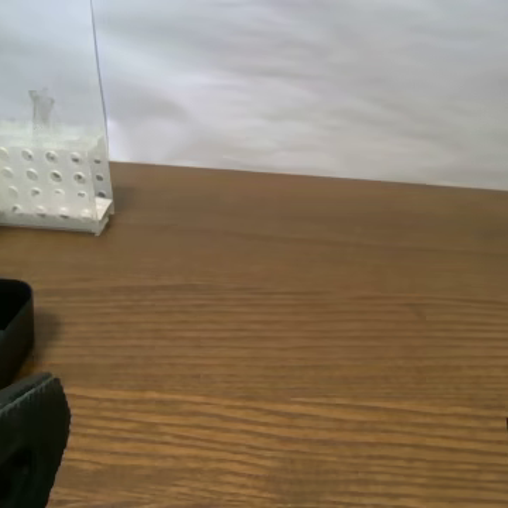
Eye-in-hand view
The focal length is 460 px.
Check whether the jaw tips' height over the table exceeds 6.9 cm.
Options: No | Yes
Yes
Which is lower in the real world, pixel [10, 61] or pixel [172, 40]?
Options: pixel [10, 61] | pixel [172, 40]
pixel [10, 61]
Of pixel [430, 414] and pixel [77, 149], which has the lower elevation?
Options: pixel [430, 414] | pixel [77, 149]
pixel [430, 414]
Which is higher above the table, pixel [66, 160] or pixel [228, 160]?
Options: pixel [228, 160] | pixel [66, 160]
pixel [66, 160]
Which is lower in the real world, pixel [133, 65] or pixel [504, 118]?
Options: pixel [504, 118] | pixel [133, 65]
pixel [504, 118]
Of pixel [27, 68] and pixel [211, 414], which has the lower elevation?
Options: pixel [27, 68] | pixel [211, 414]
pixel [211, 414]
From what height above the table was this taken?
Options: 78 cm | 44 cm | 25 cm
25 cm
